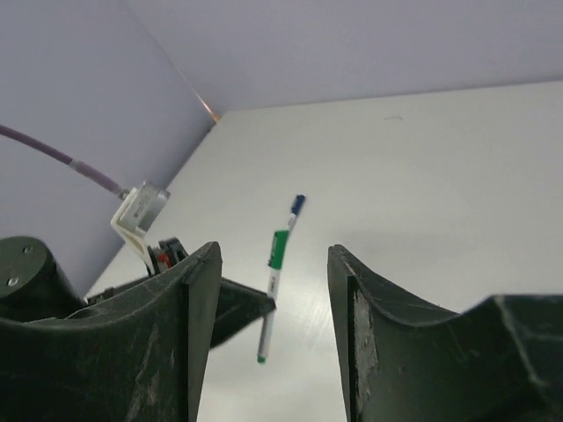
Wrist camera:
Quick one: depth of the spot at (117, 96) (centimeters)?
77.3

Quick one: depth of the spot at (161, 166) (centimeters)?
88.3

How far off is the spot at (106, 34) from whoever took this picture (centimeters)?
73.7

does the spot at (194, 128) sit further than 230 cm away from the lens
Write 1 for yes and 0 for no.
0

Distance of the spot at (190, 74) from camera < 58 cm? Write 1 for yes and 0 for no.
0

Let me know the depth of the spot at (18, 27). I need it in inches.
24.3

